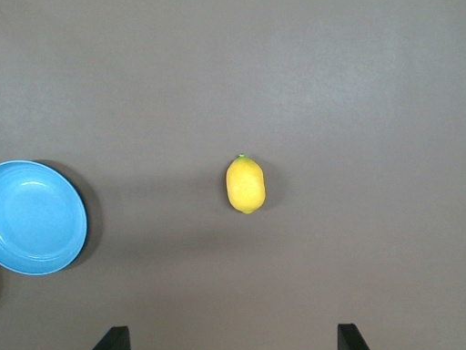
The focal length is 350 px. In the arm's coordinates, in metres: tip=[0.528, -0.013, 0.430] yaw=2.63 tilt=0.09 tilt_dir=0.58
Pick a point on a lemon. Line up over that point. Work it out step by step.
Lemon: at (244, 177)
Where the gripper would land: (259, 189)
Error right in the picture ≈ -0.022 m
Error up in the picture ≈ 0.020 m
Picture right, in the arm's axes = (cos(yaw), sin(yaw)) = (cos(2.63), sin(2.63)) = (-0.872, 0.490)
Picture up, in the arm's axes = (-sin(yaw), cos(yaw)) = (-0.490, -0.872)
Move = error right · picture right + error up · picture up = -0.022 · (-0.872, 0.490) + 0.020 · (-0.490, -0.872) = (0.009, -0.028) m
New position = tip + move = (0.528, -0.013) + (0.009, -0.028) = (0.537, -0.041) m
Length of the move = √(0.009² + (-0.028)²) = 0.029 m
Lined up before the move (within 0.02 m)? 0.029 ≥ 0.02, so no
